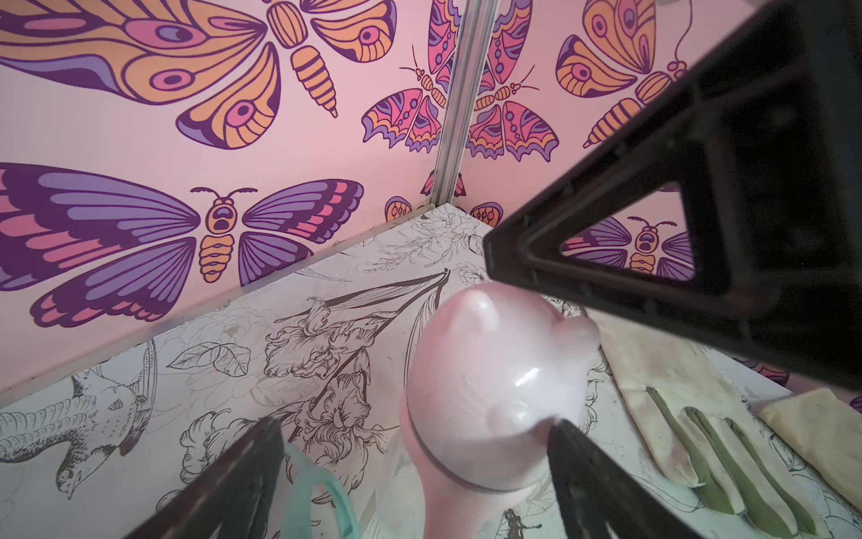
to reach the pink domed eared cap at (494, 387) do the jaws go right? True or false?
Answer:
True.
How far does the hand need to go straight ahead to be even with the pink domed eared cap at (494, 387) in mm? Leave out the unit.
Answer:
7
Which one, up or down in the camera frame, makes the tool point straight at the pink domed eared cap at (494, 387)?
Answer:
up
